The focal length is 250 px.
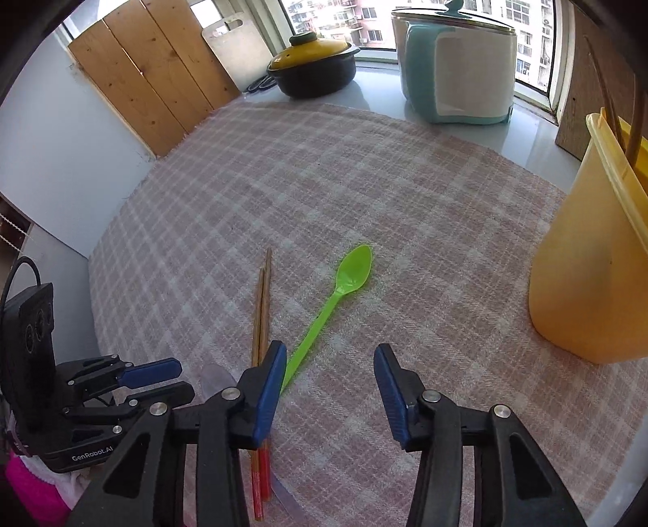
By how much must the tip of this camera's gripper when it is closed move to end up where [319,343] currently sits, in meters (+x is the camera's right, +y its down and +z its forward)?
(-0.006, 0.010, 0.055)

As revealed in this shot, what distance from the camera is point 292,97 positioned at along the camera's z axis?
0.375m

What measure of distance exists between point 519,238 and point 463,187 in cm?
7.4

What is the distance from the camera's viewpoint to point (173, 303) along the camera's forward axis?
0.244 m

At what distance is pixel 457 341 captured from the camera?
0.156 metres

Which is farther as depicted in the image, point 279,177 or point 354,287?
point 279,177

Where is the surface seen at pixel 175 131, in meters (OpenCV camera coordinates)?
(-0.361, -0.361, 0.436)

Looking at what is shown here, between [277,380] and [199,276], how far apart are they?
0.198 meters

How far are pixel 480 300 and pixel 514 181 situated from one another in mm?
145

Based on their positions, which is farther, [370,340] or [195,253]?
[195,253]

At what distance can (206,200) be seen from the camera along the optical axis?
0.302 metres

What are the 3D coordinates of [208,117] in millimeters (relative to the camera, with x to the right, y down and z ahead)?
(-287, -401, 463)

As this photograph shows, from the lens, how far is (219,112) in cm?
45.6

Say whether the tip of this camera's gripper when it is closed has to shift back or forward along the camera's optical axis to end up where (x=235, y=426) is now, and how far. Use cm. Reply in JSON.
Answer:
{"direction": "back", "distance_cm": 6.4}

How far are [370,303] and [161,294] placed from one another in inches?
9.66

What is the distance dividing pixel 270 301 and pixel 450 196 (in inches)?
7.49

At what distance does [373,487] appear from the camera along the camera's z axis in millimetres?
129

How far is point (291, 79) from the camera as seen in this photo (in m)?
0.317

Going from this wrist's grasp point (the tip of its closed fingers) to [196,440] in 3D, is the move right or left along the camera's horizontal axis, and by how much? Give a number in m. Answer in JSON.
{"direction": "left", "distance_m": 0.044}

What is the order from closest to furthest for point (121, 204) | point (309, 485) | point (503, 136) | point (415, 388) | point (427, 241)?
point (415, 388) → point (309, 485) → point (427, 241) → point (503, 136) → point (121, 204)

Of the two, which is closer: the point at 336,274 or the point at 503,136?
the point at 336,274

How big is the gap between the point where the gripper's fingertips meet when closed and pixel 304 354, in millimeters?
56

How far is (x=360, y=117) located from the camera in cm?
28.8

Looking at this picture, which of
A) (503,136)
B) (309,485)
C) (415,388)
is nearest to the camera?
(415,388)

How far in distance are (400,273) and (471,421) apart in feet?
0.444

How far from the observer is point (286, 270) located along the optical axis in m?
0.218

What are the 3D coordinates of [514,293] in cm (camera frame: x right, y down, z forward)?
(14.8, 0.9, 15.4)
